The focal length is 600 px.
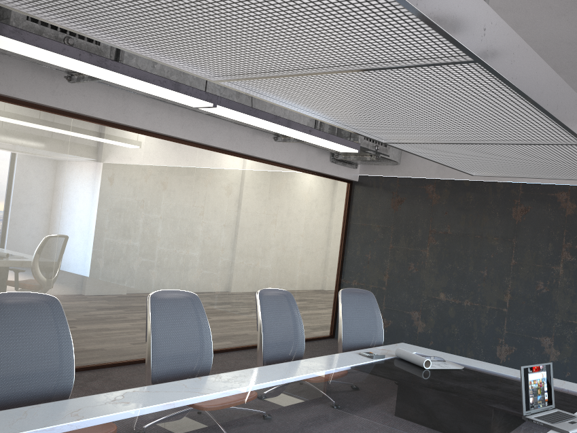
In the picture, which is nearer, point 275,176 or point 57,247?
point 57,247

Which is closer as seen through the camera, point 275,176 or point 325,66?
point 325,66

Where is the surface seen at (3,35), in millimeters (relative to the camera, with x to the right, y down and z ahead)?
(-1524, -967, 3289)

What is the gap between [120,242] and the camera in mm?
6179

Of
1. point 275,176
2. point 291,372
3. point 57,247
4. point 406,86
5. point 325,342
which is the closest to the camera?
point 406,86

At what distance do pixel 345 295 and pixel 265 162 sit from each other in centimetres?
305

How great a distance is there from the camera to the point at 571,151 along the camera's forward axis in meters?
3.72

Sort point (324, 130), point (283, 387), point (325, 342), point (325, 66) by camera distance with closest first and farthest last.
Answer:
point (325, 66), point (283, 387), point (324, 130), point (325, 342)

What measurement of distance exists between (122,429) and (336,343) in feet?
21.6

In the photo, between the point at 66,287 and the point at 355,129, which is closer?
the point at 355,129

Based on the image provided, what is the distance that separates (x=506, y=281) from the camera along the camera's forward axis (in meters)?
7.66

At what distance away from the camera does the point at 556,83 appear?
2747mm

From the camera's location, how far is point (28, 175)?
5.39 metres

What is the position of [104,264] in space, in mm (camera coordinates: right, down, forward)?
(-1824, 479, 6053)

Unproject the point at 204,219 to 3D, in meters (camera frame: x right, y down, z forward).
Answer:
(-0.97, 0.04, 7.04)

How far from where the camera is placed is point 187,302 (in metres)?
3.75

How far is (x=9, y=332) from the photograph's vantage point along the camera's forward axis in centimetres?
285

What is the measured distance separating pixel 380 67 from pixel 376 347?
3334 mm

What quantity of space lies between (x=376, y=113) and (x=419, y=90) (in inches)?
25.5

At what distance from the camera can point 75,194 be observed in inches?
227

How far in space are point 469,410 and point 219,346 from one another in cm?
453

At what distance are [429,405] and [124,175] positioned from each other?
158 inches

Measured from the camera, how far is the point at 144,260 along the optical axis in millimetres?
6420
